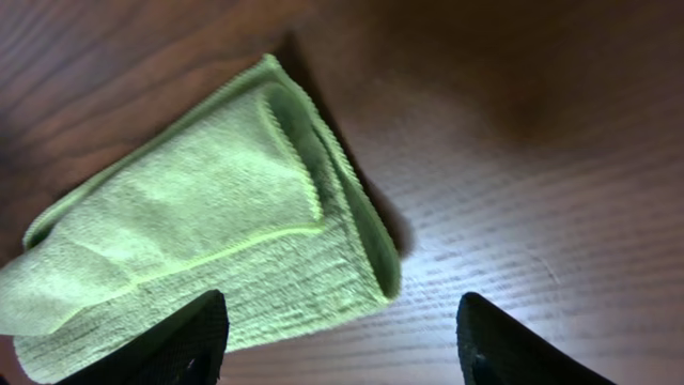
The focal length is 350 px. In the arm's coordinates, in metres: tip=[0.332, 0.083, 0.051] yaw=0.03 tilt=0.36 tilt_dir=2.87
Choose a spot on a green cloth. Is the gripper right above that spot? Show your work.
Green cloth: pixel (231, 212)
Going straight down, the gripper lands at: (381, 240)
Offset right in the picture ~ -0.075 m
Offset up in the picture ~ 0.000 m
Picture right, in the arm's axes = (cos(yaw), sin(yaw)) = (cos(0.03), sin(0.03)) = (1.000, 0.030)
Picture up, in the arm's axes = (-sin(yaw), cos(yaw)) = (-0.030, 1.000)
Move = offset right * picture right + offset up * picture up = -0.075 * (1.000, 0.030) + 0.000 * (-0.030, 1.000) = (-0.075, -0.002) m
Goal = tip + move = (0.332, 0.083) + (-0.075, -0.002) = (0.257, 0.081) m
Distance to move = sqrt((-0.075)**2 + (-0.002)**2) = 0.075 m
Lined up (within 0.02 m)? 0.075 >= 0.02, so no
